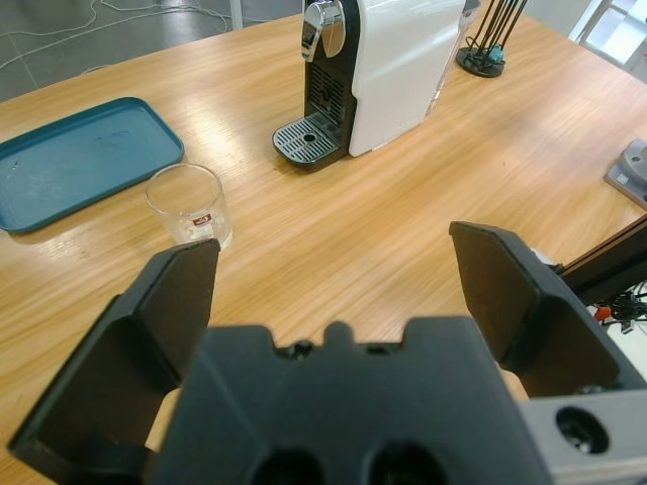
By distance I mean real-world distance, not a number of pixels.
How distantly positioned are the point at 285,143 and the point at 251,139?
0.069 m

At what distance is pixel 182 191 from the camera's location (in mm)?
376

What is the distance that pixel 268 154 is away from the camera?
0.458 meters

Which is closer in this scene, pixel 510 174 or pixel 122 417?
pixel 122 417

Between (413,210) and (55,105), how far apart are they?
0.578 metres

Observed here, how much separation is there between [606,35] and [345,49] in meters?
2.729

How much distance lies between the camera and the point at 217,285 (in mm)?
348

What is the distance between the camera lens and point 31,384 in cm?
27.7

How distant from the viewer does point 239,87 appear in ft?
1.732

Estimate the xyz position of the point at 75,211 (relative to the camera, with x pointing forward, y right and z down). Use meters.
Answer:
(0.371, -0.318, -0.063)

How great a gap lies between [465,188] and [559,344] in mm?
449

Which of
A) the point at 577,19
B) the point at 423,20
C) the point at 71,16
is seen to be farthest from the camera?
the point at 71,16

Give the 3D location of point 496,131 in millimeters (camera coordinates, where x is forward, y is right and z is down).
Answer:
(548, 306, -239)

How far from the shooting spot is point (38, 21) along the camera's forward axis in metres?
1.891

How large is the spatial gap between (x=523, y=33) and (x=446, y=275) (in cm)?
81.0

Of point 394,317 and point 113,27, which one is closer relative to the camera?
point 394,317

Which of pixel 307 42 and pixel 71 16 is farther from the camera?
pixel 71 16

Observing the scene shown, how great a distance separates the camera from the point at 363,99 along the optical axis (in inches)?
15.02

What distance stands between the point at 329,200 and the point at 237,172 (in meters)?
0.139

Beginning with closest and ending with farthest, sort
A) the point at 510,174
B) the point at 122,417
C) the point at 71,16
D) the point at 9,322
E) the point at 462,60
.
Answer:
the point at 122,417
the point at 9,322
the point at 510,174
the point at 462,60
the point at 71,16

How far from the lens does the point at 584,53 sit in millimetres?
772

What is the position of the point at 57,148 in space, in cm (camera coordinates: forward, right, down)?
(41.4, -38.4, -16.0)

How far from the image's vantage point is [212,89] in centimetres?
51.6
